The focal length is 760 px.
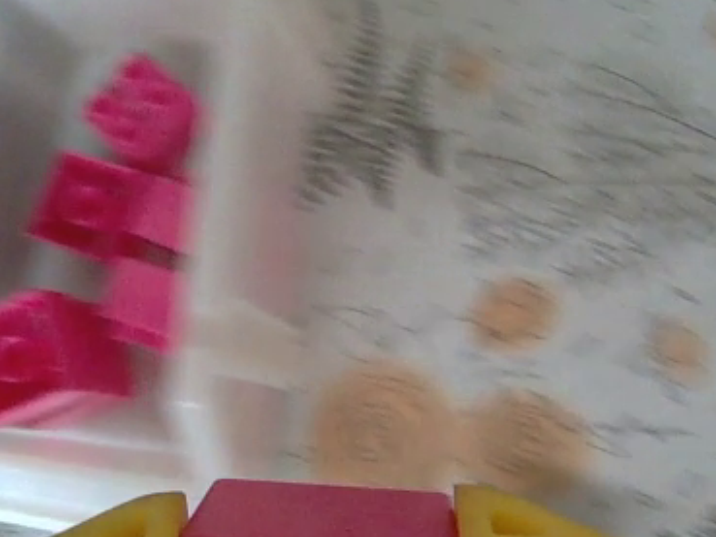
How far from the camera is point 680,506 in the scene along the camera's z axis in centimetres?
20.8

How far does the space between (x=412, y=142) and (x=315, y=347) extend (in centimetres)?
7.4

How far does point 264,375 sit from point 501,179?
9.8 cm

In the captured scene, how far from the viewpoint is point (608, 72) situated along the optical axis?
0.24 m

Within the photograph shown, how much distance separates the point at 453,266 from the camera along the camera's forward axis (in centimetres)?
23.7

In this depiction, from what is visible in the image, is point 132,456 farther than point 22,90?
No

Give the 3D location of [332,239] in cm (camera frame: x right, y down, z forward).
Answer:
(-0.8, -1.0, 24.8)

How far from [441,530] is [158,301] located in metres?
0.15

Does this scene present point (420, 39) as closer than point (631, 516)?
No

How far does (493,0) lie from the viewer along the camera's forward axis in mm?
254

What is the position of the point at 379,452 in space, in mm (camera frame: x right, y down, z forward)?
(6, 55, 229)

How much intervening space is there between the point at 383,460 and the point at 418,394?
2.2 cm

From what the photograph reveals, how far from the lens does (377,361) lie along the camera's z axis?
23.5cm

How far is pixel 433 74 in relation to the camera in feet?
0.83

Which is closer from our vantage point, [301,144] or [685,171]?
[685,171]

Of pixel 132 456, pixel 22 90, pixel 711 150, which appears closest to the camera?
pixel 132 456

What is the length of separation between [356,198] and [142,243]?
7.0 centimetres

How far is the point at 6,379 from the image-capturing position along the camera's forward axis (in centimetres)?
20.9

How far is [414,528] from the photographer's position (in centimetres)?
8.0

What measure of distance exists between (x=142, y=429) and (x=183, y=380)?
0.219 feet

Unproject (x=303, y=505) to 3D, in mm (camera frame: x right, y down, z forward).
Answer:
(-6, 26, 85)

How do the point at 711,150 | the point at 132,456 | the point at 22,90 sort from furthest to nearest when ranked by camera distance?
the point at 22,90, the point at 711,150, the point at 132,456

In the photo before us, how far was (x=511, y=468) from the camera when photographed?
0.722 ft
